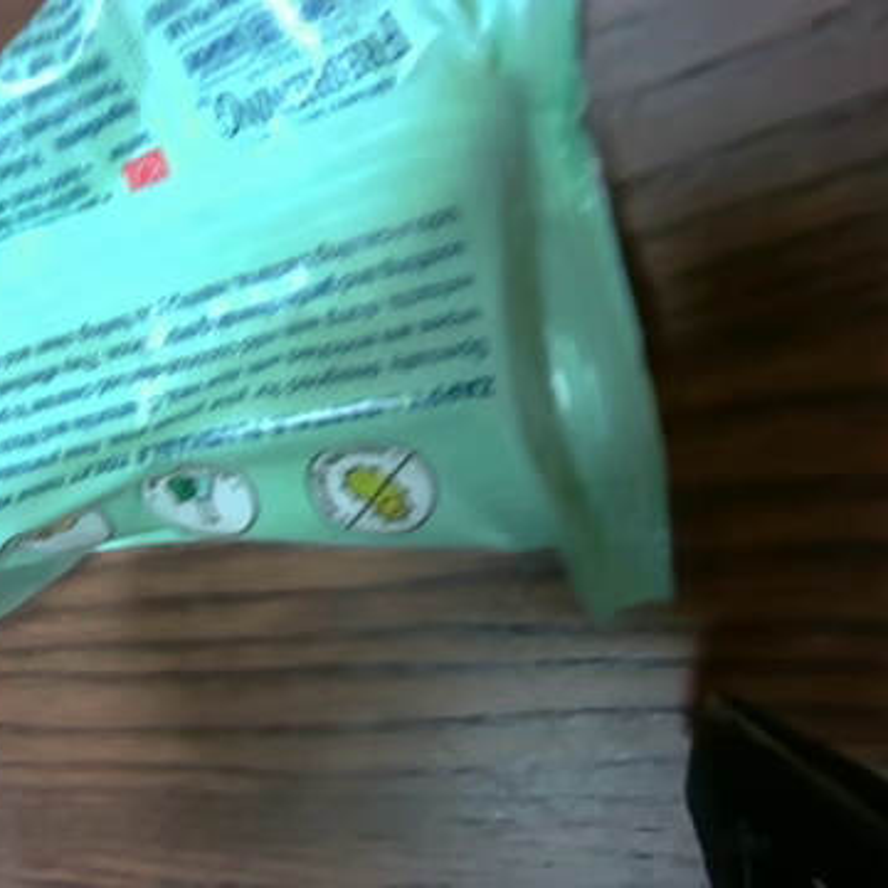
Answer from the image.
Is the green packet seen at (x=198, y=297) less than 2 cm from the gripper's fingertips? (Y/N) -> N
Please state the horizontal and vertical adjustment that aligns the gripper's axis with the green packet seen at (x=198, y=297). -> left 1.3 cm, then up 5.1 cm
